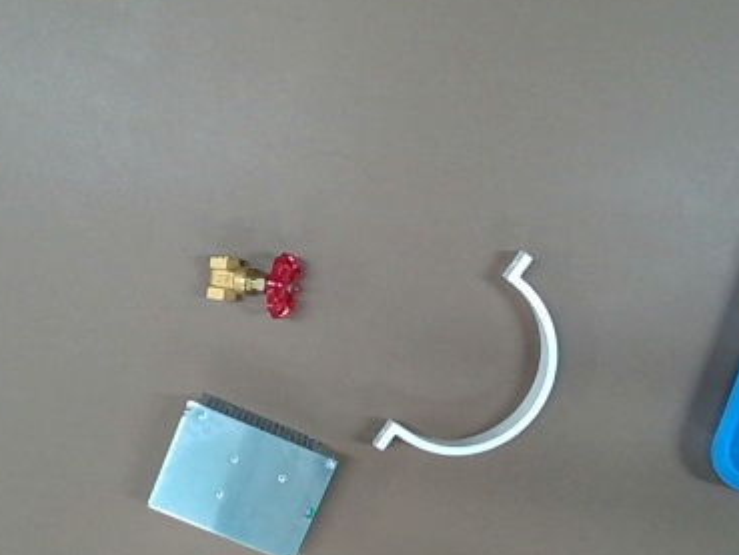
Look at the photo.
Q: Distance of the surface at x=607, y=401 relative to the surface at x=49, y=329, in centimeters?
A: 47.6 centimeters
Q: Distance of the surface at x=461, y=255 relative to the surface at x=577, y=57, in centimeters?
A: 17.9 centimeters
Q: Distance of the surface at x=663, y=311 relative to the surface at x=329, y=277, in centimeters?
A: 28.0 centimeters
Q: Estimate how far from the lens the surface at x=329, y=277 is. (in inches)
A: 25.3 inches
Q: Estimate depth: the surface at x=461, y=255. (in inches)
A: 25.5 inches
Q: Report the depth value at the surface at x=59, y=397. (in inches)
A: 25.2 inches
